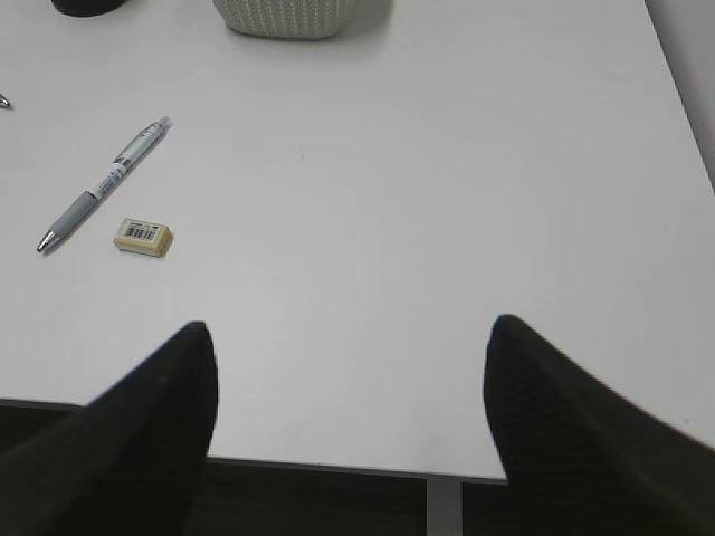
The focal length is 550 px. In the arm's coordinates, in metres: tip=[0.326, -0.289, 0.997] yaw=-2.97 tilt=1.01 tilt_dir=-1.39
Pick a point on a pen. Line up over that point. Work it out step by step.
Pen: at (104, 185)
Spot straight below the gripper: (360, 512)
Error right in the image ≈ -0.186 m
Error up in the image ≈ 0.226 m
Image right, in the arm's axes = (cos(yaw), sin(yaw)) = (cos(-2.97), sin(-2.97)) = (-0.985, -0.171)
Image up, in the arm's axes = (-sin(yaw), cos(yaw)) = (0.171, -0.985)
Move = error right × image right + error up × image up = -0.186 × (-0.985, -0.171) + 0.226 × (0.171, -0.985) = (0.222, -0.191) m
Goal = tip + move = (0.326, -0.289) + (0.222, -0.191) = (0.548, -0.480) m
Length of the move = √(0.222² + (-0.191)²) = 0.293 m
Lined up before the move (within 0.02 m)? 0.293 ≥ 0.02, so no
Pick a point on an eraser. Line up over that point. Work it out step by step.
Eraser: at (144, 236)
Spot straight below the gripper: (360, 512)
Error right in the image ≈ -0.146 m
Error up in the image ≈ 0.177 m
Image right, in the arm's axes = (cos(yaw), sin(yaw)) = (cos(-2.97), sin(-2.97)) = (-0.985, -0.171)
Image up, in the arm's axes = (-sin(yaw), cos(yaw)) = (0.171, -0.985)
Move = error right × image right + error up × image up = -0.146 × (-0.985, -0.171) + 0.177 × (0.171, -0.985) = (0.174, -0.149) m
Goal = tip + move = (0.326, -0.289) + (0.174, -0.149) = (0.500, -0.438) m
Length of the move = √(0.174² + (-0.149)²) = 0.229 m
Lined up before the move (within 0.02 m)? 0.229 ≥ 0.02, so no
